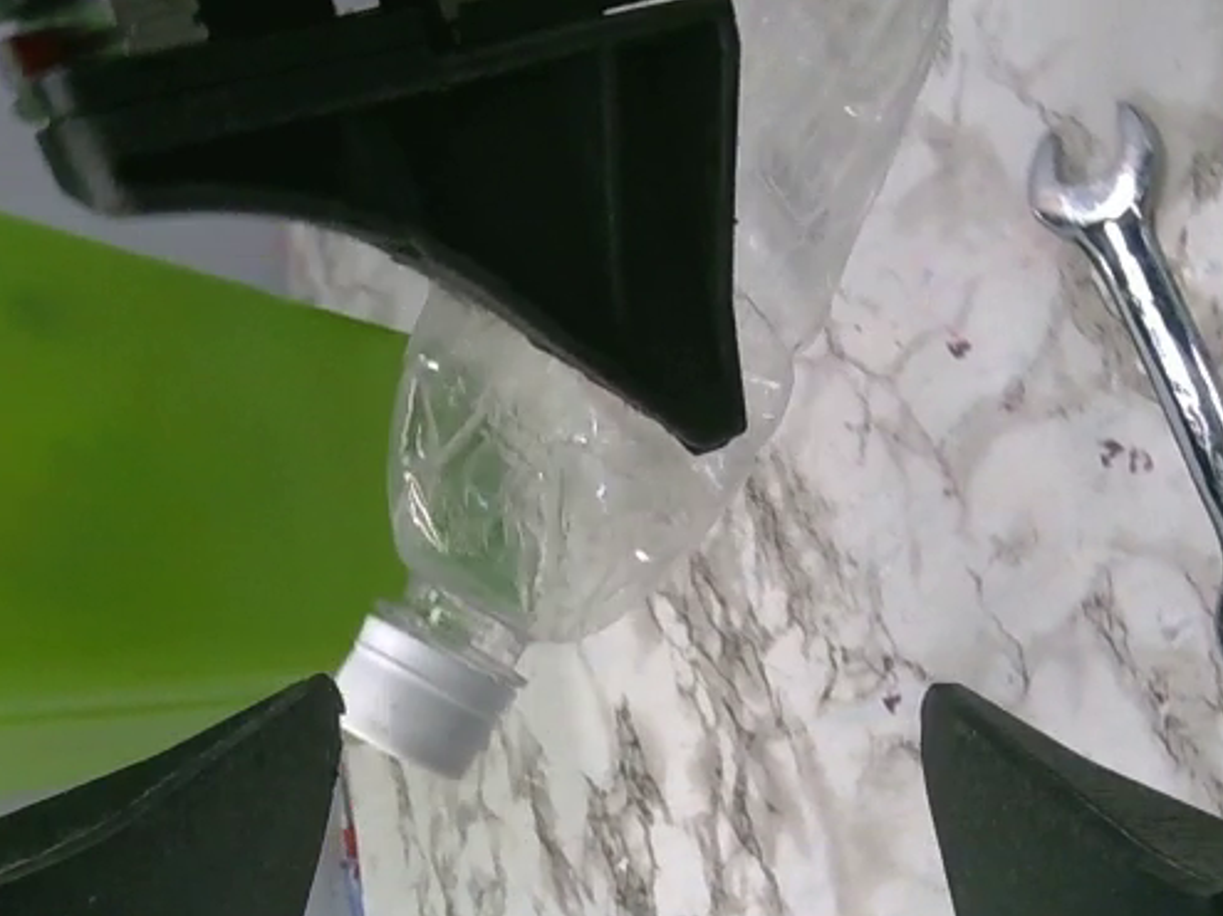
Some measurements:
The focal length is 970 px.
Say whether the white cap @ column 427, row 706 appears up or down from the bottle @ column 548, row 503 in the image.
down
Does the white cap @ column 427, row 706 span less than 10 mm in width?
no
Horizontally speaking, does the white cap @ column 427, row 706 need to move left or right to be in the middle of the image?
right
